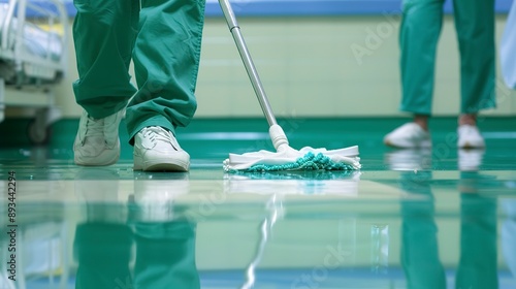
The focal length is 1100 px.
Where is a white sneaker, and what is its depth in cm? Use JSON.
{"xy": [97, 140], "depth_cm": 271.4}
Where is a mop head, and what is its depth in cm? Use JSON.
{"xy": [294, 160], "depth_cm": 242.1}
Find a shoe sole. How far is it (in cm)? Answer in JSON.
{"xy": [162, 166], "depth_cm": 241.5}
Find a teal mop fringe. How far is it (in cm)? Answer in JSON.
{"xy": [303, 164], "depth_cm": 242.4}
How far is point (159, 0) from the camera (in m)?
2.469
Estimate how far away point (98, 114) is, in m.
2.664
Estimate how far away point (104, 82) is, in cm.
258.0
